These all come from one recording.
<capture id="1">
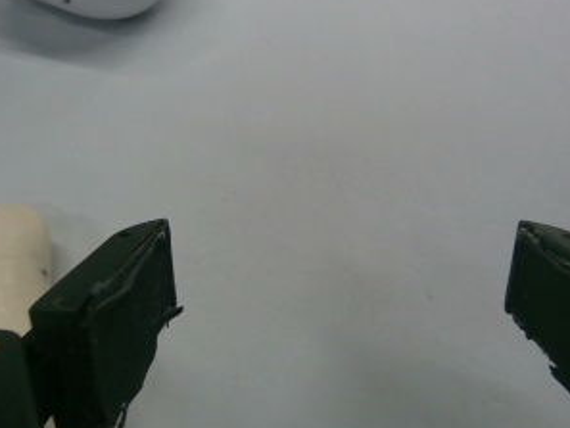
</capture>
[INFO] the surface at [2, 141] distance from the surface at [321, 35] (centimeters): 17
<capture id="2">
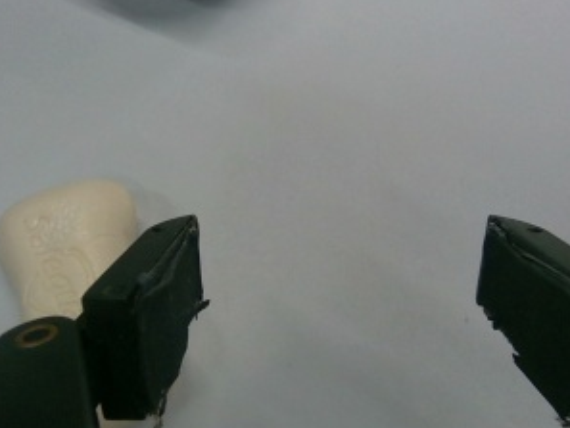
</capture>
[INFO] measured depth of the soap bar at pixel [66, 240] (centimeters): 15
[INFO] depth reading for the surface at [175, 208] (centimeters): 19
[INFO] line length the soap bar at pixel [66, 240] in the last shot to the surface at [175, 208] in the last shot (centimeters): 5
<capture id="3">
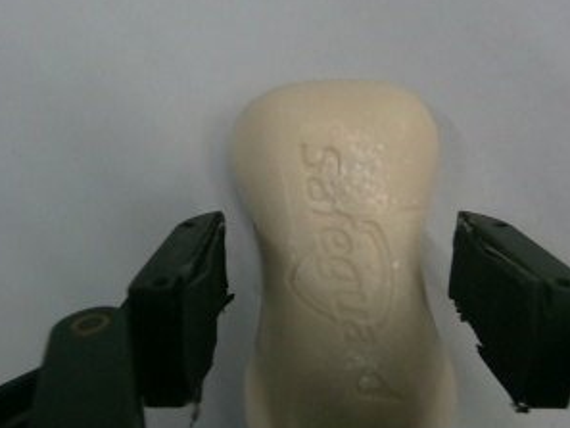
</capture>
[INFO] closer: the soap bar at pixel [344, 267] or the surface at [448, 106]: soap bar at pixel [344, 267]
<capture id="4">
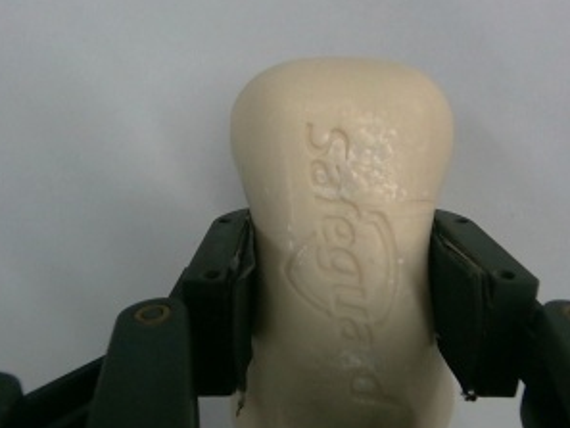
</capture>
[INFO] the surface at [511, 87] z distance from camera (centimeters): 15
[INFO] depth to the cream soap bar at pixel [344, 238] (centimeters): 8
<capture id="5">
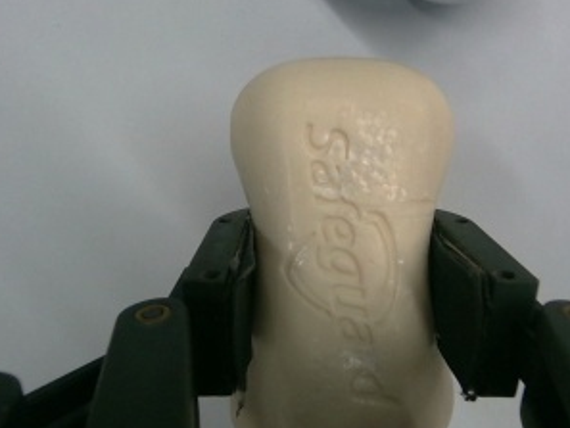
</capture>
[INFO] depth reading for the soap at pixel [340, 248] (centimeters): 8
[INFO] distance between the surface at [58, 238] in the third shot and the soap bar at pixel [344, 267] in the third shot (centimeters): 9
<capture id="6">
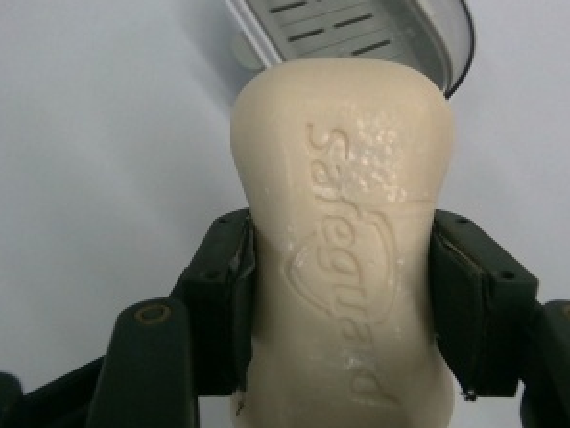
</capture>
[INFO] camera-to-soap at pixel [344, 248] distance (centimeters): 8
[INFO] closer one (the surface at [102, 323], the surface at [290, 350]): surface at [290, 350]
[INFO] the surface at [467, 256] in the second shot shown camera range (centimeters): 18
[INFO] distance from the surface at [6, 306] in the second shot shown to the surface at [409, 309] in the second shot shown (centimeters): 16
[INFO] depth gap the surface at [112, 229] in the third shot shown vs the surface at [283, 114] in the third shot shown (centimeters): 3
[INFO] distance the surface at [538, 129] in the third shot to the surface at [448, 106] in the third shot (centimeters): 3
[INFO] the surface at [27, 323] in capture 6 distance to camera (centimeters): 20
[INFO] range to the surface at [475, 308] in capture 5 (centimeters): 7
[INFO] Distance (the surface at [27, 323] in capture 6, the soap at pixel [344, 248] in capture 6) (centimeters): 18
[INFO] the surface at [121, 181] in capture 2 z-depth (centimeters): 20
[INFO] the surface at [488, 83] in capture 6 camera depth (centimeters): 24
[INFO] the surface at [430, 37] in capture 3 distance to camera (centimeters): 12
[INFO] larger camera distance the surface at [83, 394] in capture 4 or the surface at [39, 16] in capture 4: surface at [39, 16] in capture 4
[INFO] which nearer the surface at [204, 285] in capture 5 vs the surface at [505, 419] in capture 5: surface at [204, 285] in capture 5
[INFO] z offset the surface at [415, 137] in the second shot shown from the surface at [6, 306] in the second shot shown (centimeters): 4
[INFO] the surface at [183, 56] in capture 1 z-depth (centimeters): 24
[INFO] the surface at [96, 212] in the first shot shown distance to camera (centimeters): 18
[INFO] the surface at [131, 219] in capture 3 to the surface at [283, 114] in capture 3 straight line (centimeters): 6
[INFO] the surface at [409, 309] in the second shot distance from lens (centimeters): 17
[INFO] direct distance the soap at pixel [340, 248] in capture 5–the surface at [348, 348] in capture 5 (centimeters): 2
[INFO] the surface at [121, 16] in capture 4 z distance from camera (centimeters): 15
